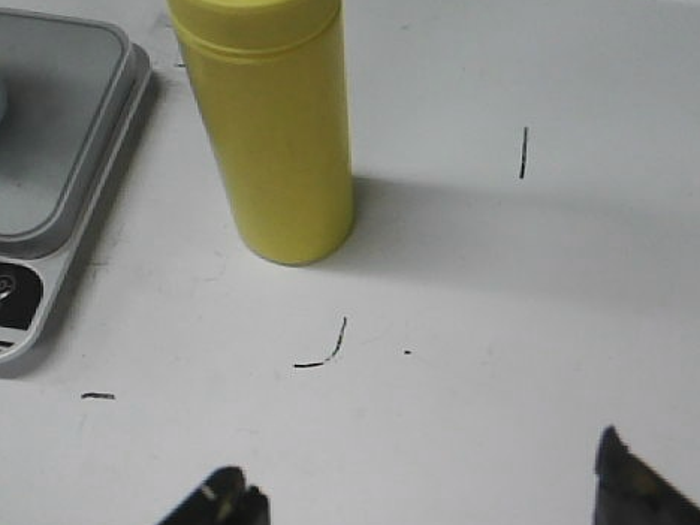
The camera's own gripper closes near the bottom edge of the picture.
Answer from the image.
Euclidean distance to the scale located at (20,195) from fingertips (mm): 322
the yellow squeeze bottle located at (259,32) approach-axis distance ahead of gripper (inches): 6.8
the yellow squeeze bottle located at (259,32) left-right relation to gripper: left
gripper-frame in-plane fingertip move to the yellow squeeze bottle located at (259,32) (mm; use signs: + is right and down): -57, -72
